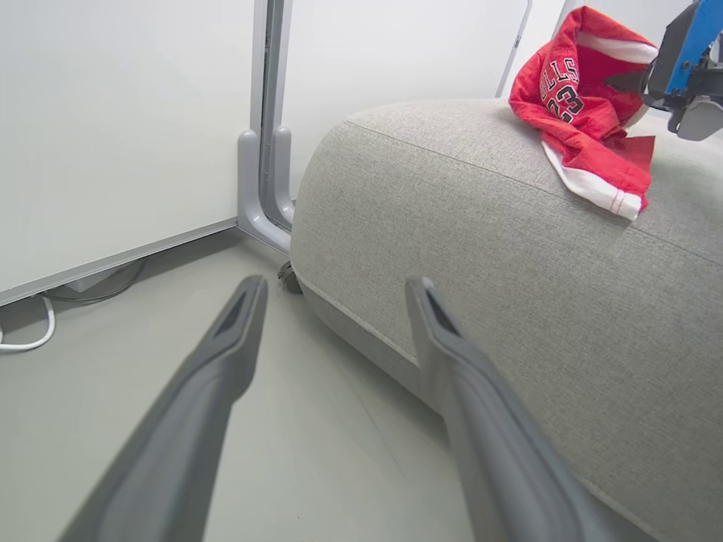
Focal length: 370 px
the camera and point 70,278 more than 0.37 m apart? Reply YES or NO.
YES
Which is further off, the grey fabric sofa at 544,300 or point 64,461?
Point 64,461
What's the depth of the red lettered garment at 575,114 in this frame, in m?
0.339 m
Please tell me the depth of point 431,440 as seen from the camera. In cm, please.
47.5 cm
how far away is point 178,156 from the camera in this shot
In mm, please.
537 mm
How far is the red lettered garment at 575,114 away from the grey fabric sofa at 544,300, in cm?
18.3 cm
